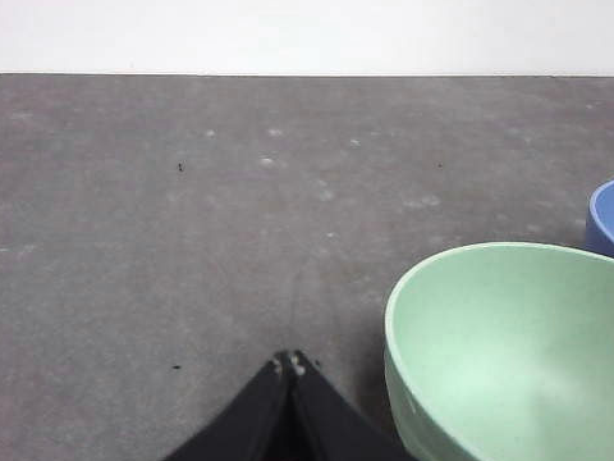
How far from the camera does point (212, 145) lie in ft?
1.869

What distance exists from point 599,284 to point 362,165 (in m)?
0.295

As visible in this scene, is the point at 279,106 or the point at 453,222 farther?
the point at 279,106

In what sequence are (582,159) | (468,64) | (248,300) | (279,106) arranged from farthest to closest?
(468,64) → (279,106) → (582,159) → (248,300)

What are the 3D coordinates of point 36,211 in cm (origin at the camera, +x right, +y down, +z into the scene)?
(-20.4, -1.4, 43.5)

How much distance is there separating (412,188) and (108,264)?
265 millimetres

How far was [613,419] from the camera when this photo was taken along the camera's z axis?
0.861ft

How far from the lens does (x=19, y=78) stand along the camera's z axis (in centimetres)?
72.3

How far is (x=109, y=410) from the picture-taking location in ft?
0.900

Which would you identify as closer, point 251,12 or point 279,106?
point 279,106

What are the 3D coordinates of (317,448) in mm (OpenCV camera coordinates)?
(2, 33, 87)

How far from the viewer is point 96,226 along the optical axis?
423 mm

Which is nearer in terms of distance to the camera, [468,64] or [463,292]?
[463,292]

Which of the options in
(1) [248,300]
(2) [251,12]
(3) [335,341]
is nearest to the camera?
(3) [335,341]

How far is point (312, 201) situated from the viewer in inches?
18.79

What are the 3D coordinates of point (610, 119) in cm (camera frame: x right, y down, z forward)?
(35.6, -12.9, 70.2)

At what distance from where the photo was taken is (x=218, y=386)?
0.293 metres

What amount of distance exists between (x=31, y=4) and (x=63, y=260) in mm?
472

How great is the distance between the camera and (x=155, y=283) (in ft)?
1.199

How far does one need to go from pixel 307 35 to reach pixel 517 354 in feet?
1.960

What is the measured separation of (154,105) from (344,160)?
9.65 inches

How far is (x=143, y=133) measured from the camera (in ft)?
1.925

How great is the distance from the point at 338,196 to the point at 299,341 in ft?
0.621
